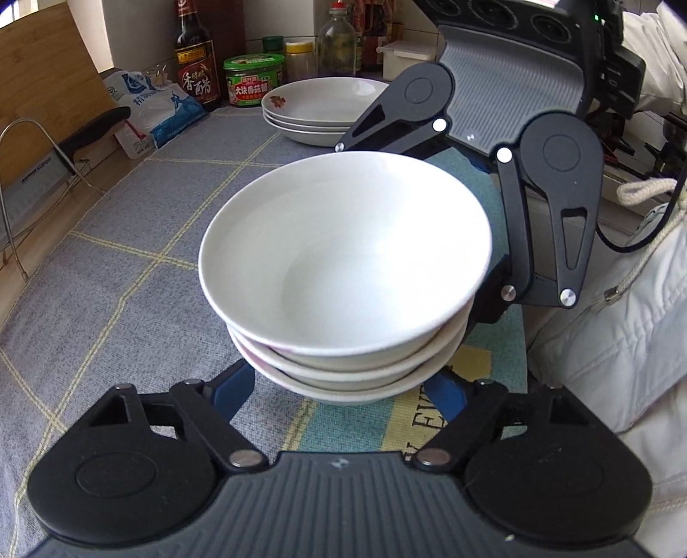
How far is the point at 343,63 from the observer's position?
45.1cm

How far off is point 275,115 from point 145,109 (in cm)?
21.9

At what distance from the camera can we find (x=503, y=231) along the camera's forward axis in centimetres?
24.9

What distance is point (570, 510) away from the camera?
35 mm

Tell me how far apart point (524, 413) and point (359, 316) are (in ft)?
0.25

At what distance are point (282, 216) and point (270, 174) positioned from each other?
0.067ft

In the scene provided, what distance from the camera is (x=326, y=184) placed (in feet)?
0.48

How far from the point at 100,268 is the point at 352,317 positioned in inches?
9.02

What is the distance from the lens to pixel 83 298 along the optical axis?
0.647 ft

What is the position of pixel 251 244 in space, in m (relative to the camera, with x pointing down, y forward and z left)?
(-0.020, 0.136, 0.039)

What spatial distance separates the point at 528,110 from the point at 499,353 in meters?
0.14

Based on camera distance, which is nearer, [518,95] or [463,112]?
[518,95]

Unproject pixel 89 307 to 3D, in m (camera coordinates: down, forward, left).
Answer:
(0.014, 0.192, 0.194)

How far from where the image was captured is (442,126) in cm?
14.1

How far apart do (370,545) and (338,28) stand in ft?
1.94

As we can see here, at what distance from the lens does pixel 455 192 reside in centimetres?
11.7

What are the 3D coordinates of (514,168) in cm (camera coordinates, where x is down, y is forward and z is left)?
(-5.3, 11.9, -7.7)

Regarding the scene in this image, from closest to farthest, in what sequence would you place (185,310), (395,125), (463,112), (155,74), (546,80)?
(546,80), (463,112), (395,125), (185,310), (155,74)

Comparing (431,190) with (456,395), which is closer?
(456,395)

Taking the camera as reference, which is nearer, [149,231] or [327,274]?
[327,274]

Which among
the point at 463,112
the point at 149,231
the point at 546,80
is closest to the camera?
the point at 546,80

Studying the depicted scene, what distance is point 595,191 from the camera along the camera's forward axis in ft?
0.31

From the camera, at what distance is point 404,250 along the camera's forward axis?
0.479ft
